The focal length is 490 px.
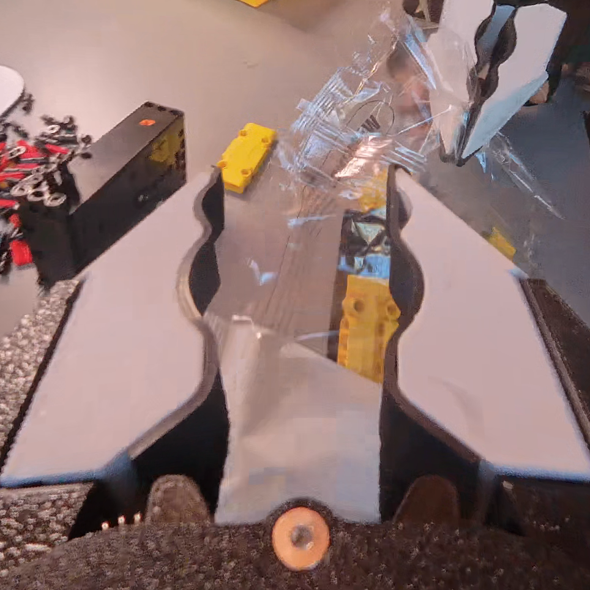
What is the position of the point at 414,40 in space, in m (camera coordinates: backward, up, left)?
(-0.240, 0.135, -0.063)

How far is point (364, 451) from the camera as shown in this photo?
0.801 ft

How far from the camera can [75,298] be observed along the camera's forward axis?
0.091 metres

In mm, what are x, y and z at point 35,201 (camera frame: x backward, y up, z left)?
(-203, 41, 106)

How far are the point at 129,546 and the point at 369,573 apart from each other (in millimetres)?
25

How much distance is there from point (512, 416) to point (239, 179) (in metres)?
0.264

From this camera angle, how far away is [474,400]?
2.89 inches

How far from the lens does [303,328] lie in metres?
0.272

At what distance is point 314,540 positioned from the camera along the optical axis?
0.058 m

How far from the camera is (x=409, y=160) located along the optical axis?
0.977 ft

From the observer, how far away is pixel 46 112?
342 mm

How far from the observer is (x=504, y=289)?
9.1 cm

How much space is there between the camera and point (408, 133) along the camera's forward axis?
0.290 metres

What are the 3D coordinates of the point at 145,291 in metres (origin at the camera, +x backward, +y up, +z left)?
(-0.093, 0.002, 0.027)
